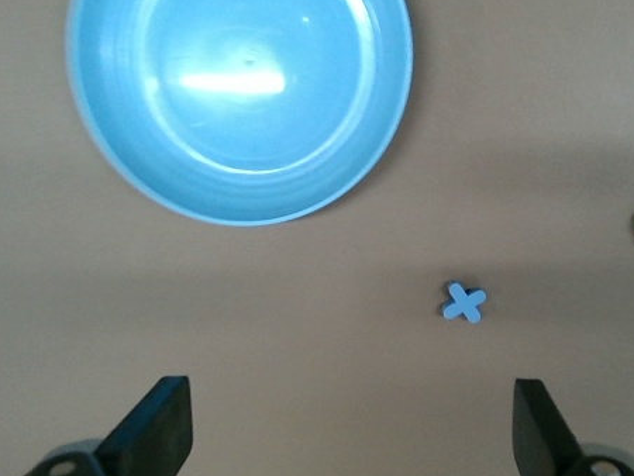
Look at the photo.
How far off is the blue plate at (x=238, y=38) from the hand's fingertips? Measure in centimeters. 24.7 cm
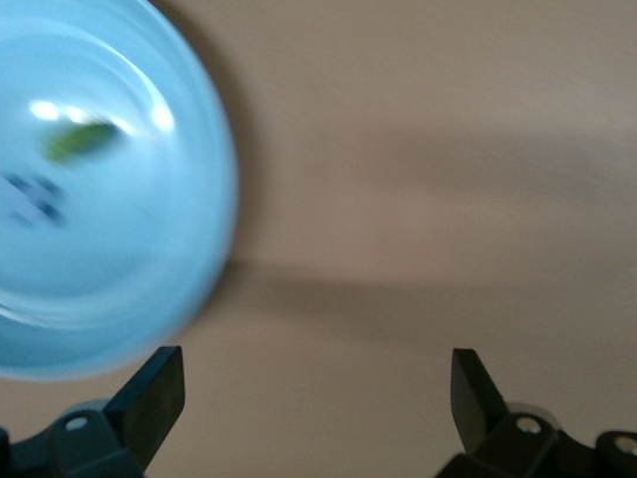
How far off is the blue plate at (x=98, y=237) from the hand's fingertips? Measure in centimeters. 14.0 cm
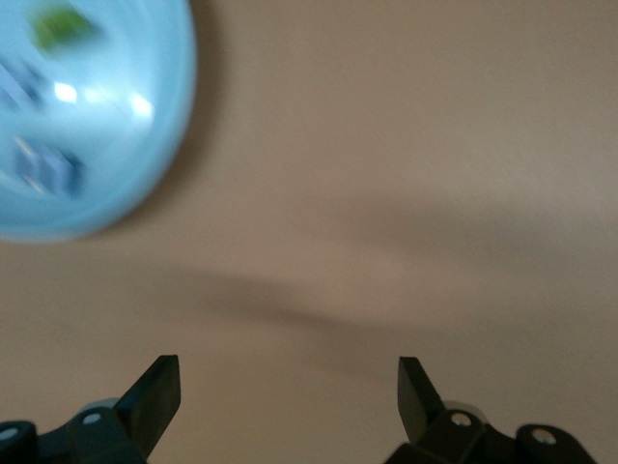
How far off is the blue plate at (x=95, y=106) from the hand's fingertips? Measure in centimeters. 18.5 cm
